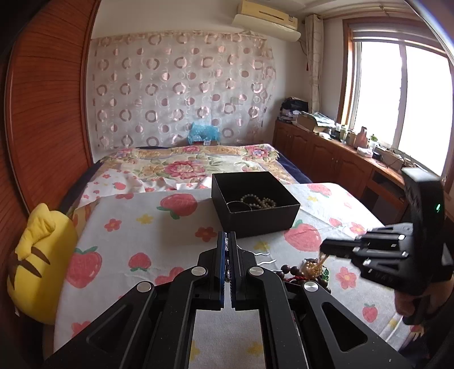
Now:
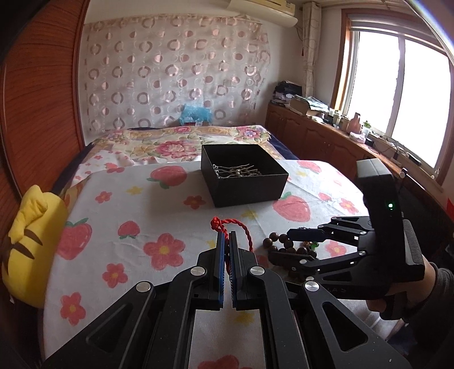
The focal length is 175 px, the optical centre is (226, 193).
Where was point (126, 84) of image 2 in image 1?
[134, 101]
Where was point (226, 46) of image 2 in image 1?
[232, 63]
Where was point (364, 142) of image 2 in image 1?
[371, 157]
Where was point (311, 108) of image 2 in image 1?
[318, 124]
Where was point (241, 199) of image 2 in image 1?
[253, 231]
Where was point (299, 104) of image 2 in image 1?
[306, 120]
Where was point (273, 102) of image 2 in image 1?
[281, 119]
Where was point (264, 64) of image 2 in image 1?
[270, 80]
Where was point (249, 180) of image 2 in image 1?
[261, 213]
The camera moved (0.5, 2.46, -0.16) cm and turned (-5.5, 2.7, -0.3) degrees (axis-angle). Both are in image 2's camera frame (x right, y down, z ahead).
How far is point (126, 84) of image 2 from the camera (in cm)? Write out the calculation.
Match in image 1: (134, 101)
Lens distortion: too large to triangulate
Depth by eye ≈ 142.5 cm
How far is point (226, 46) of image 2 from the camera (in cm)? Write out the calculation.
Match in image 1: (232, 63)
Lens distortion: too large to triangulate
Depth by eye ≈ 149.8 cm
